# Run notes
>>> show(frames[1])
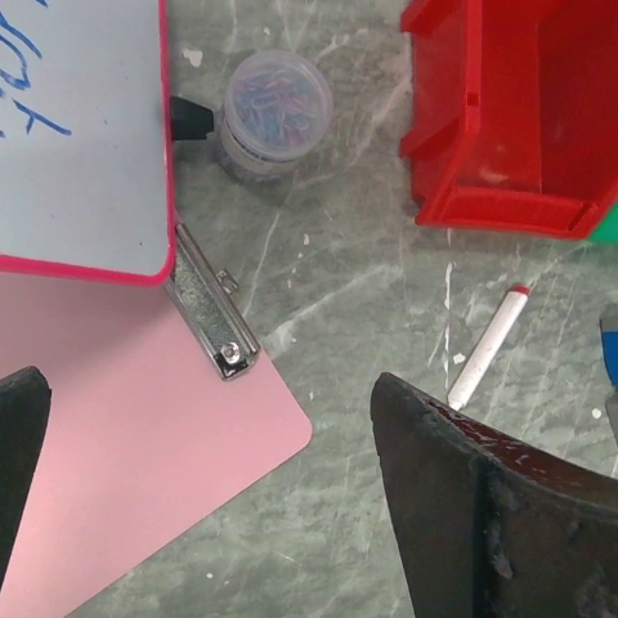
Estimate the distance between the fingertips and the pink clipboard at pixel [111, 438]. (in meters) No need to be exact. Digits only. 0.19
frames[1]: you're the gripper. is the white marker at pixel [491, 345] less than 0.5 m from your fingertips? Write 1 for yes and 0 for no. 1
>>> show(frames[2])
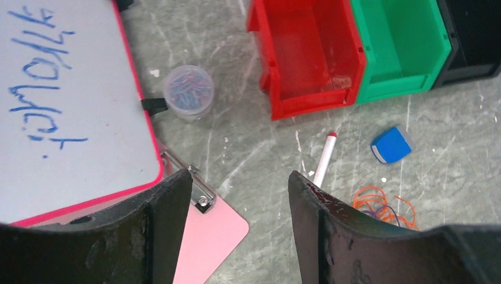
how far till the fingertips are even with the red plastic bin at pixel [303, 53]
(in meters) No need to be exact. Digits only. 0.27
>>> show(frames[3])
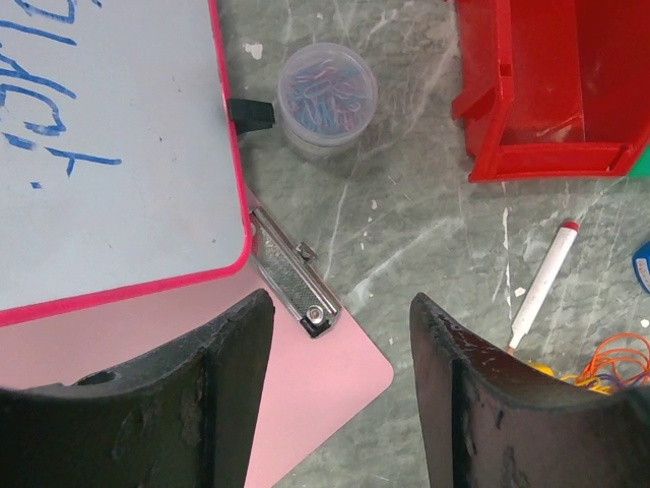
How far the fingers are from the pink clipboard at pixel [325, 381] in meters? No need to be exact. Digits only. 0.17
